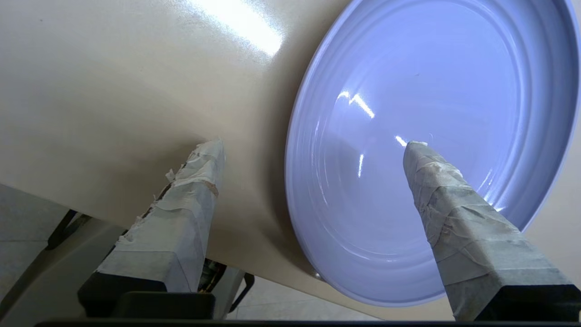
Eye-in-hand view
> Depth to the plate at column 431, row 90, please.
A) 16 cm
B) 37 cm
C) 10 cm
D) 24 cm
A) 16 cm
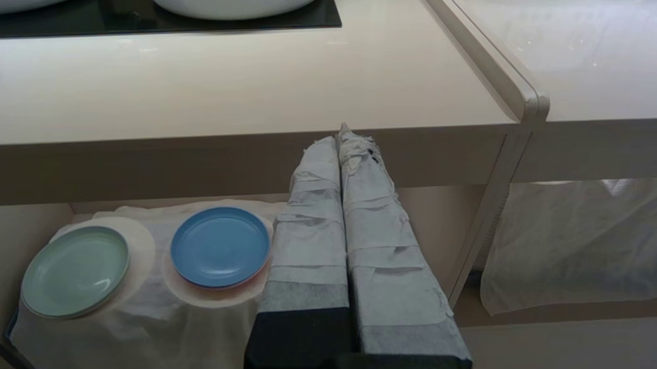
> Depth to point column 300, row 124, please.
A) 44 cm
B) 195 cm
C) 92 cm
A) 44 cm
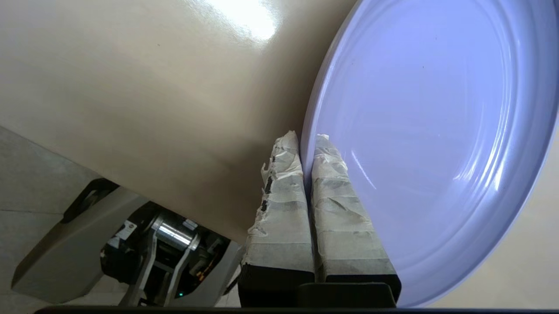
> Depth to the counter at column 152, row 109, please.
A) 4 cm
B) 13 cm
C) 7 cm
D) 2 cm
B) 13 cm
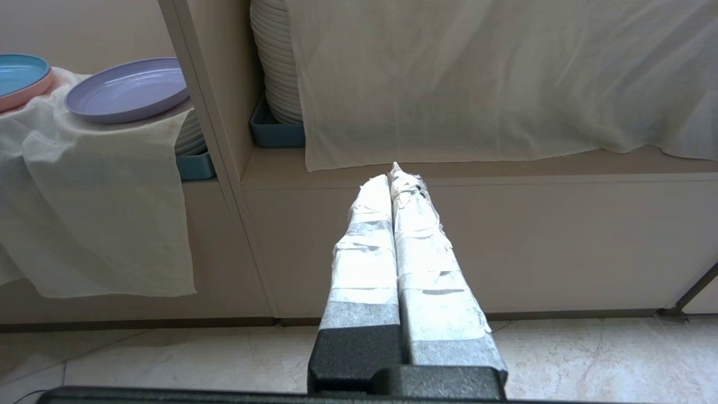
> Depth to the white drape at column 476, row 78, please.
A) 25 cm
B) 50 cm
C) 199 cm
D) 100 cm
B) 50 cm
